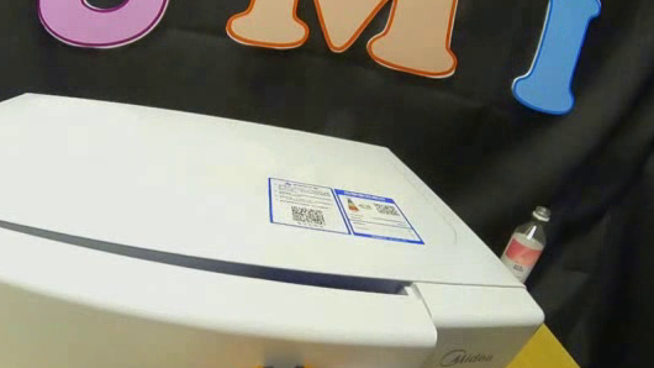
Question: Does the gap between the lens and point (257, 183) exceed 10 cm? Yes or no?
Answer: yes

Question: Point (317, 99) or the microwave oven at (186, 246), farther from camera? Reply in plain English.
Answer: Of point (317, 99) and the microwave oven at (186, 246), the one farther from the camera is point (317, 99).

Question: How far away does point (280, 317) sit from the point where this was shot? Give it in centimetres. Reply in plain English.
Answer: Point (280, 317) has a depth from the camera of 12.1 cm.

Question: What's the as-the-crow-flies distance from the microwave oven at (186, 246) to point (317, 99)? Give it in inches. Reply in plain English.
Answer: The direct distance between the microwave oven at (186, 246) and point (317, 99) works out to 18.1 in.

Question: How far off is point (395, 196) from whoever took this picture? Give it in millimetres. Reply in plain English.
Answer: The z-distance from the camera to point (395, 196) is 251 mm.

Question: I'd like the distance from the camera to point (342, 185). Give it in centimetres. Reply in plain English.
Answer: Looking through the camera, point (342, 185) is about 24.7 cm away.

